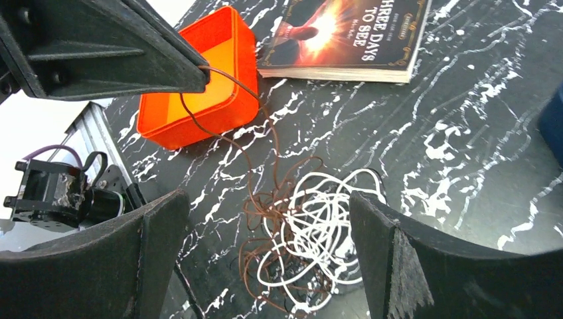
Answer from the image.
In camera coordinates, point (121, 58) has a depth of 14.5 cm.
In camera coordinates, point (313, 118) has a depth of 37.0 cm.
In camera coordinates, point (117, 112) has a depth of 59.7 cm.
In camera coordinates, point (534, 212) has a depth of 23.8 cm.
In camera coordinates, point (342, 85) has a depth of 36.8 cm.
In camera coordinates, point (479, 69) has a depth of 29.8 cm.
